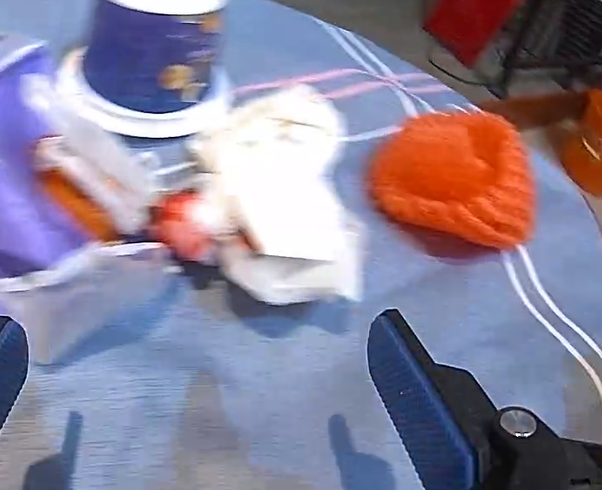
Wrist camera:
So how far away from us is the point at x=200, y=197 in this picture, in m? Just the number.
0.197
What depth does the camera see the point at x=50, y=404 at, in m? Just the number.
0.156
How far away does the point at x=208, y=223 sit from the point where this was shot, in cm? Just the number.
19.4
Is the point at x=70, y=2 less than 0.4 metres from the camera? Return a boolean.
True
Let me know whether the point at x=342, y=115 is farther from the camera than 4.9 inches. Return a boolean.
True
